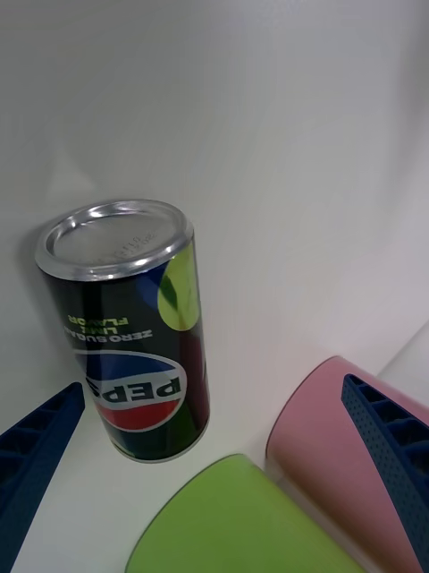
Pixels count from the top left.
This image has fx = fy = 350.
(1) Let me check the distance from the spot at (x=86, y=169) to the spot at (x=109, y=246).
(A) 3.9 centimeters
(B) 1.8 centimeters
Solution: (A) 3.9 centimeters
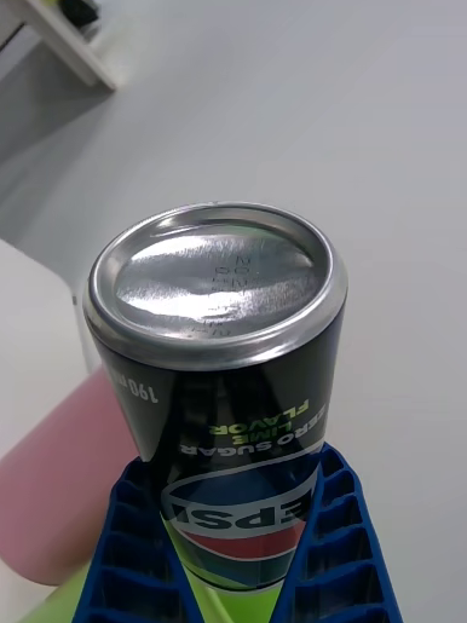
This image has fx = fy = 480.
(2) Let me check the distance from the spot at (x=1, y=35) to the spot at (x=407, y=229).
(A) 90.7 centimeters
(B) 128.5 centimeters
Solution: (B) 128.5 centimeters
